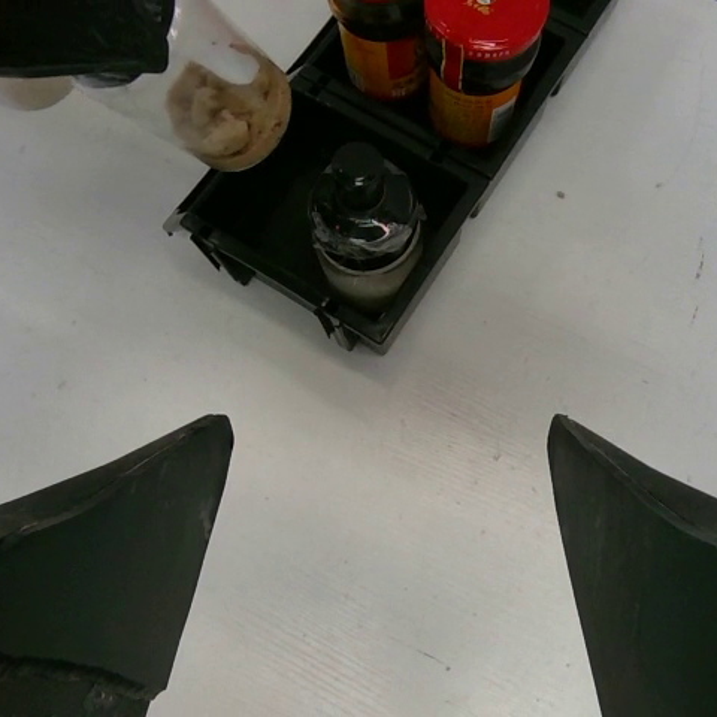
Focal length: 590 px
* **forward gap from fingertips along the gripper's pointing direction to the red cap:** 24.5 centimeters
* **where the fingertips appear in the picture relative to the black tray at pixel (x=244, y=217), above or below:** below
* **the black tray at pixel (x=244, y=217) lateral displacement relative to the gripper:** left by 11.8 centimeters
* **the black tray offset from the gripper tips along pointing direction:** 27.1 centimeters
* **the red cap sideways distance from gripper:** right by 4.7 centimeters
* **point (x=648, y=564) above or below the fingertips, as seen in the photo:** below
